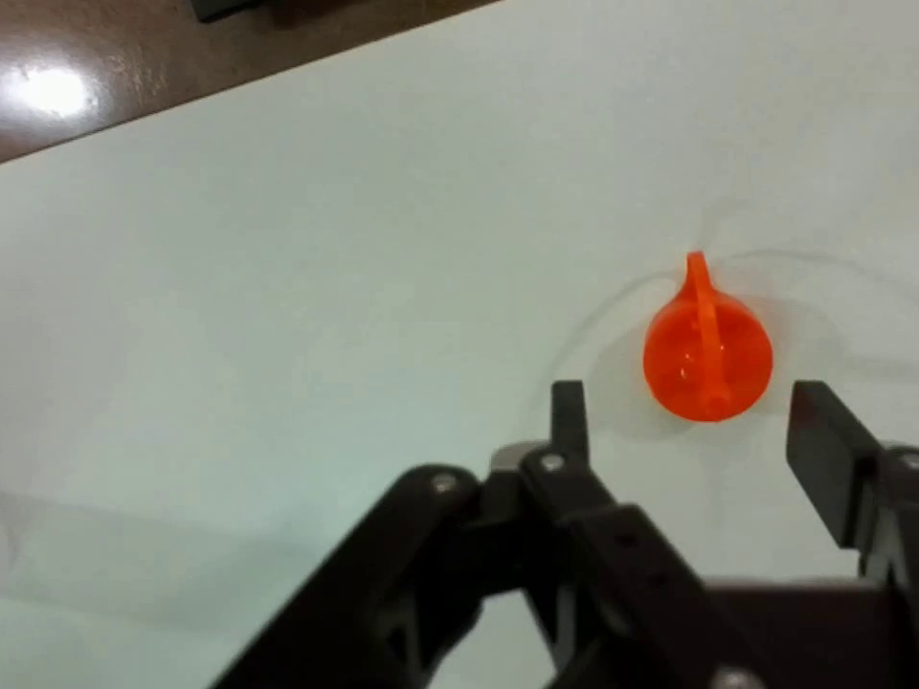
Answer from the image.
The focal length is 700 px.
In this photo, of the table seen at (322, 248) and the red lid, the more distant one is the table.
Measured across, the red lid comes to 4.0 cm.
